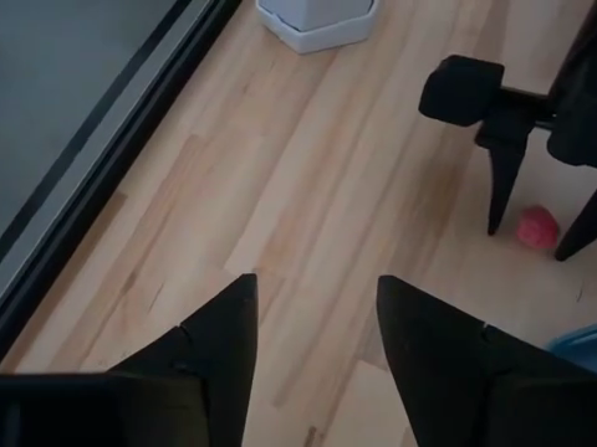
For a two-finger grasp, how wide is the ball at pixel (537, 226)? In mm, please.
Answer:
Approximately 25 mm.
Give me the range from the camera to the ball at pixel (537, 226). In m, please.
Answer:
That's 0.264 m.
